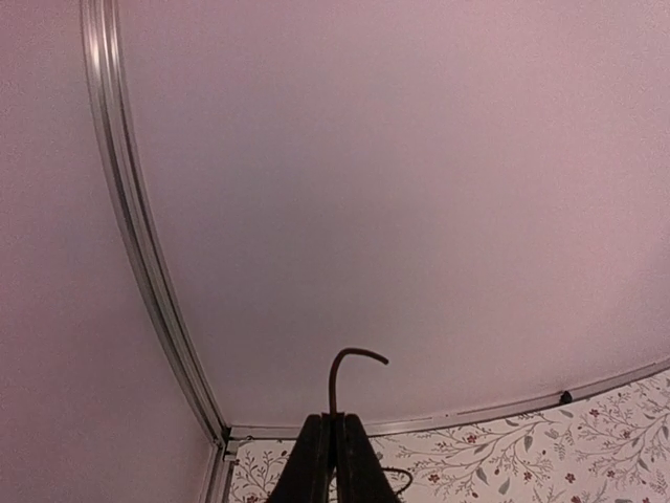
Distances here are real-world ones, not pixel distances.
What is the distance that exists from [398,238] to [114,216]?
12.56 inches

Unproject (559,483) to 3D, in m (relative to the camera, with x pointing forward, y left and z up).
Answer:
(0.366, -0.331, -0.344)

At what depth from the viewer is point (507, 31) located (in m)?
0.291

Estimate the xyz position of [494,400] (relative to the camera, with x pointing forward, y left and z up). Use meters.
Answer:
(0.527, -0.277, -0.263)

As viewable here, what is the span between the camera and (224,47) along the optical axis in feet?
0.995

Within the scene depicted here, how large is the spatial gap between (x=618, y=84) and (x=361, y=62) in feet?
1.039

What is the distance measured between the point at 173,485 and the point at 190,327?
0.231 m

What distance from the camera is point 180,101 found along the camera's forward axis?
12.82 inches

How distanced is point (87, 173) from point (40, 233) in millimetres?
91

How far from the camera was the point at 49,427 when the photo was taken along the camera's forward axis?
0.206 m

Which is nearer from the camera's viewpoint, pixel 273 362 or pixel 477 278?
pixel 477 278

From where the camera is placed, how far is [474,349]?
470 millimetres

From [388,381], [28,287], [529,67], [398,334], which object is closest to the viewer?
[28,287]

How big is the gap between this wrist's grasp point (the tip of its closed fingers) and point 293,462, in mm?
27

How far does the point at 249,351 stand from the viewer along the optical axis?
1.539 ft

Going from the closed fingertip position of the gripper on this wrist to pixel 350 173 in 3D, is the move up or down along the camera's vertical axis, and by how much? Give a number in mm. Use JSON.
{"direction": "up", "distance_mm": 127}

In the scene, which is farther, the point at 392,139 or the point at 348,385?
the point at 348,385

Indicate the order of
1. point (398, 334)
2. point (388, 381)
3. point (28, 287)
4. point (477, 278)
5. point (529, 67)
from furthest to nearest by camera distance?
point (388, 381), point (398, 334), point (477, 278), point (529, 67), point (28, 287)

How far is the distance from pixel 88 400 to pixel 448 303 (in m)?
0.423

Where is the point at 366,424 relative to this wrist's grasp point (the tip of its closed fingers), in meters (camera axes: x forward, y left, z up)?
(0.438, -0.057, -0.239)

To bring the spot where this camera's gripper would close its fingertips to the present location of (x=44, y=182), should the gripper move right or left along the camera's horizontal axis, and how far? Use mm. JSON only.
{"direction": "left", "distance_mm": 246}

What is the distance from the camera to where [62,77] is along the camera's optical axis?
242 millimetres

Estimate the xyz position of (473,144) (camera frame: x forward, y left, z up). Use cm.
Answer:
(34.6, -15.0, 10.8)

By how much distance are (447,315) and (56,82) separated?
20.13 inches

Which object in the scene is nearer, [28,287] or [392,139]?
[28,287]

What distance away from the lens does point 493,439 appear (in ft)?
1.521

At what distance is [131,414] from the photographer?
13.02 inches
